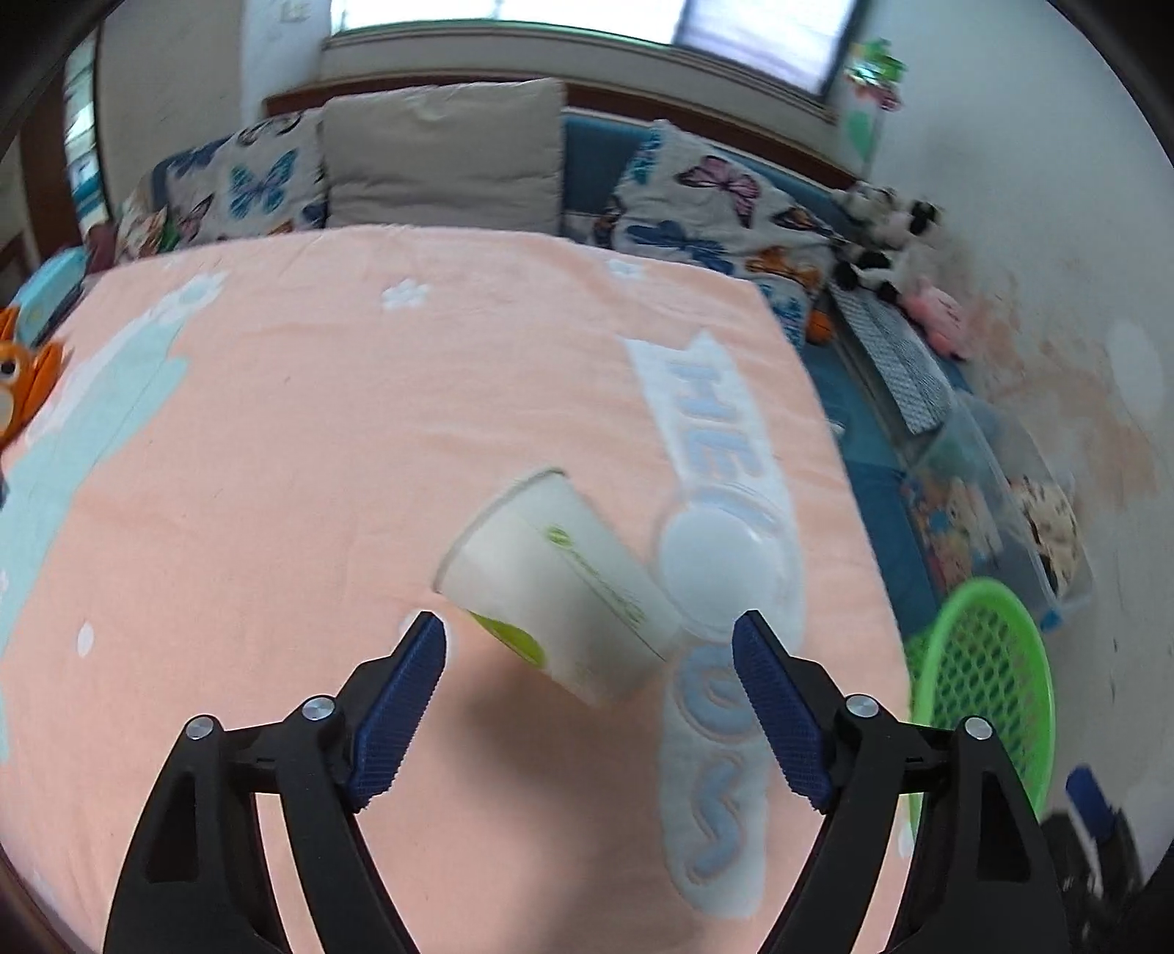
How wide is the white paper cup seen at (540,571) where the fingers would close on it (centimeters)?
5.7 centimeters
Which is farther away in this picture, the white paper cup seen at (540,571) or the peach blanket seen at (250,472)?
the peach blanket
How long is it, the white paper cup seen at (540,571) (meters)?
0.082 meters
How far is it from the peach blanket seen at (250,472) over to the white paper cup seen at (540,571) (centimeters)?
19.1 centimeters
